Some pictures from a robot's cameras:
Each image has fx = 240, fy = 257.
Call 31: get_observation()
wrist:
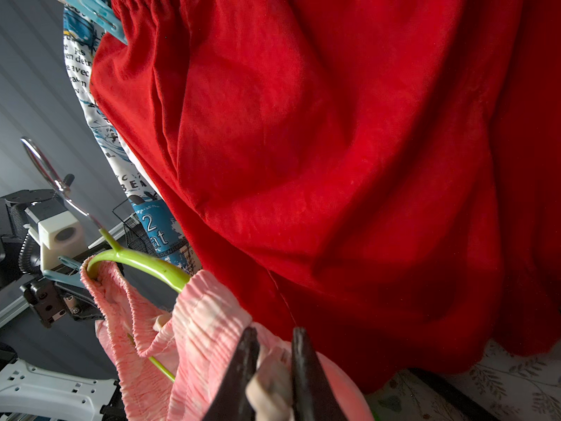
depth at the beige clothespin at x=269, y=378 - 6.8 cm.
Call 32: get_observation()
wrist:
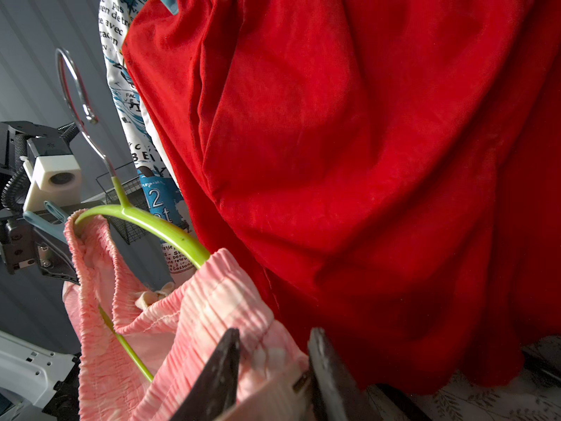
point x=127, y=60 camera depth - 20.8 cm.
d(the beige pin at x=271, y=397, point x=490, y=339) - 34.3 cm.
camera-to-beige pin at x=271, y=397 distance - 7.1 cm.
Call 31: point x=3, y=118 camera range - 56.2 cm.
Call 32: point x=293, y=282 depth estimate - 25.5 cm.
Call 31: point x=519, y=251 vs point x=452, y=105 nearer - Point x=452, y=105.
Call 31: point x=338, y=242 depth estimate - 22.2 cm.
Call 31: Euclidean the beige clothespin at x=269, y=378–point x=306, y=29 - 21.0 cm.
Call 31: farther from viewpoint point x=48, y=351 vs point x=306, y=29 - Point x=48, y=351.
